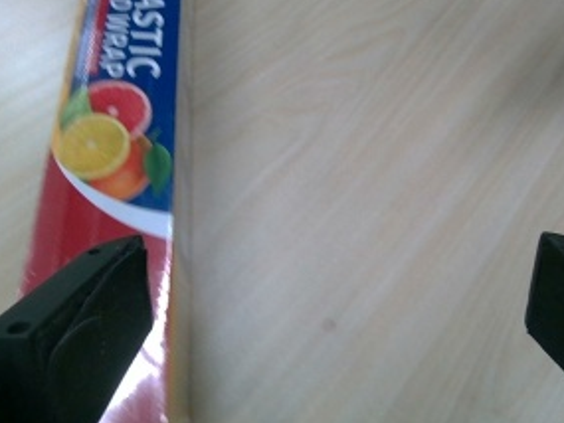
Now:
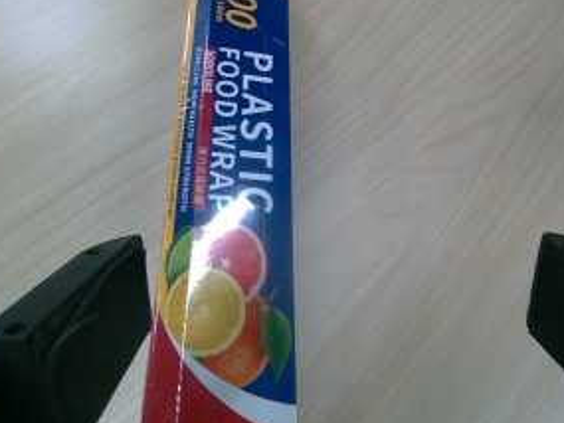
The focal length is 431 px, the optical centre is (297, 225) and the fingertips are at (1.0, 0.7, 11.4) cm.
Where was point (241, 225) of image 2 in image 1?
[128, 83]
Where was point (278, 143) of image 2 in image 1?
[168, 30]
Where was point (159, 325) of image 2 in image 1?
[51, 160]
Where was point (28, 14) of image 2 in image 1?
out of view
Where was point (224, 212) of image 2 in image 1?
[114, 76]
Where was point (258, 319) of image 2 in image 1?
[141, 152]
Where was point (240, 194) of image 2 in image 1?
[130, 64]
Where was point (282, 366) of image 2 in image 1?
[160, 186]
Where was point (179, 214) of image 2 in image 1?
[74, 80]
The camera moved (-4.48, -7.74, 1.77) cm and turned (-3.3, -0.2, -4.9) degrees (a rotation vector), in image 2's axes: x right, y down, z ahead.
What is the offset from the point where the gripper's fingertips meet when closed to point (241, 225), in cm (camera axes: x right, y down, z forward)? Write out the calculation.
Match in image 1: (128, 83)
Lens distortion: small
With the camera's turn undone = (128, 83) rotated by (3.3, 0.2, 4.9) degrees = (140, 41)
Shift in y = 41 − 225 = -184 px
Pixels from centre = 41 − 225 = -184 px
Depth = (focal length × move down − pixels from centre × move ahead) ÷ shift = (431 × (-7.74) − (-184) × 1.77) ÷ (-184) = (-3335.94 − (-325.68)) ÷ (-184) = -3010.26 ÷ (-184) = 16.4 cm
Right of the camera = (x − centre x) × depth ÷ focal length = (241 − 297) × 16.4 ÷ 431 = -2.1 cm
Down from the camera = (y − centre y) × depth ÷ focal length = (225 − 225) × 16.4 ÷ 431 = 0.0 cm
Offset = (right, down, depth) − fingertips = (-2.1, 0.0, 16.4) − (1.0, 0.7, 11.4) = (-3.1, -0.7, 5.0) cm
Would the fingertips close on that exact spot? no
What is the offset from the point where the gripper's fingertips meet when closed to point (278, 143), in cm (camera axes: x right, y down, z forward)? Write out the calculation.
Match in image 1: (168, 30)
Lens distortion: small
With the camera's turn undone = (168, 30) rotated by (3.3, 0.2, 4.9) degrees = (185, -11)
Shift in y = -11 − 143 = -154 px
Pixels from centre = -11 − 225 = -236 px
Depth = (focal length × move down − pixels from centre × move ahead) ÷ shift = (431 × (-7.74) − (-236) × 1.77) ÷ (-154) = (-3335.94 − (-417.72)) ÷ (-154) = -2918.22 ÷ (-154) = 18.9 cm
Right of the camera = (x − centre x) × depth ÷ focal length = (278 − 297) × 18.9 ÷ 431 = -0.8 cm
Down from the camera = (y − centre y) × depth ÷ focal length = (143 − 225) × 18.9 ÷ 431 = -3.6 cm
Offset = (right, down, depth) − fingertips = (-0.8, -3.6, 18.9) − (1.0, 0.7, 11.4) = (-1.8, -4.3, 7.5) cm
Would the fingertips close on that exact spot? no
